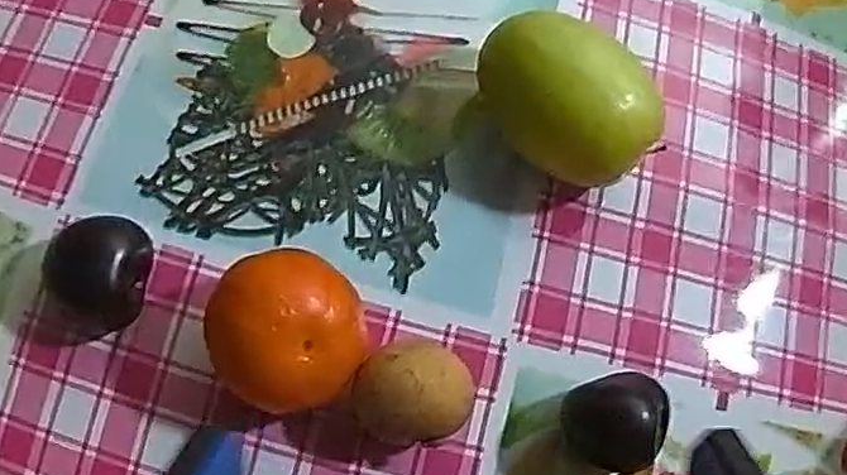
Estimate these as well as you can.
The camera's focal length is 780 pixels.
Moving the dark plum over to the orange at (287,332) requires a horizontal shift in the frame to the left.
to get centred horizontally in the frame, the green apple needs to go left.
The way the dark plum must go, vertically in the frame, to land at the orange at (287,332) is up.
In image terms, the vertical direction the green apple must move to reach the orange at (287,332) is down.
